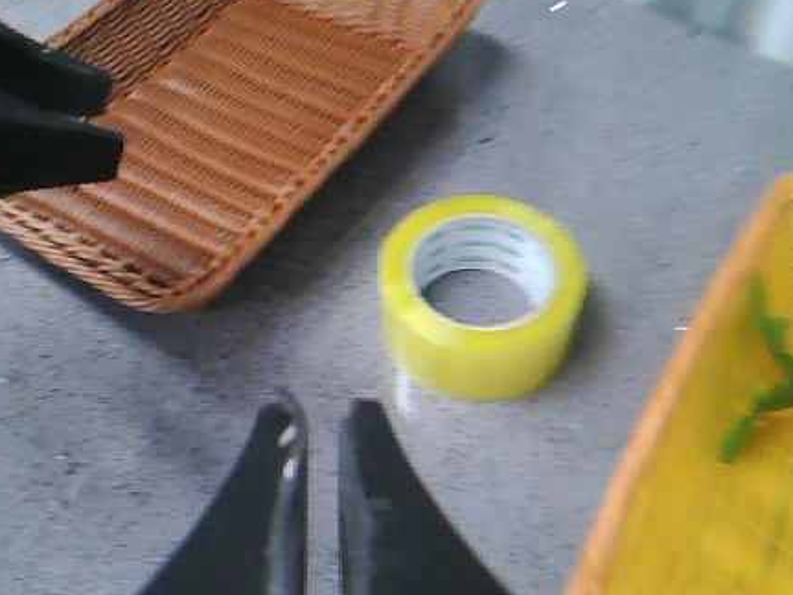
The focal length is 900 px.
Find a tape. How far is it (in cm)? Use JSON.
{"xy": [490, 233], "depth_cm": 53.0}
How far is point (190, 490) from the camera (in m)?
0.476
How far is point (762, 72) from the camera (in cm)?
64.8
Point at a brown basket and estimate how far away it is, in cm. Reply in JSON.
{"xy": [260, 48], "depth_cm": 69.9}
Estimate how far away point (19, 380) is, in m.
0.533
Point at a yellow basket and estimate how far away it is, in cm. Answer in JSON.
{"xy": [742, 571], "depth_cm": 41.1}
